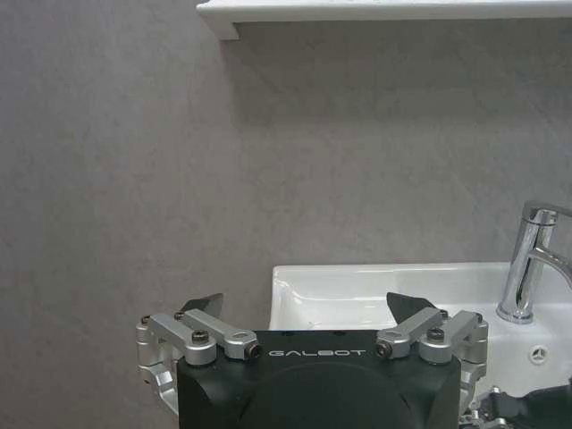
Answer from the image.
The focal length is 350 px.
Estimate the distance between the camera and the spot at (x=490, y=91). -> The camera depth at the spot at (x=490, y=91) is 54.4 centimetres.
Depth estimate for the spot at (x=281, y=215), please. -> The z-distance from the camera to the spot at (x=281, y=215) is 60.0 centimetres.
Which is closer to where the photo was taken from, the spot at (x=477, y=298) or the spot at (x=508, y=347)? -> Between the spot at (x=477, y=298) and the spot at (x=508, y=347), the one more in the foreground is the spot at (x=508, y=347).
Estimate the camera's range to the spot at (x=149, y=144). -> The distance between the lens and the spot at (x=149, y=144) is 57.2 centimetres.
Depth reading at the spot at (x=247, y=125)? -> The depth of the spot at (x=247, y=125) is 56.1 centimetres.
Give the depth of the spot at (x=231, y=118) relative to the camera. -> The estimated depth of the spot at (x=231, y=118) from the camera is 55.9 centimetres.
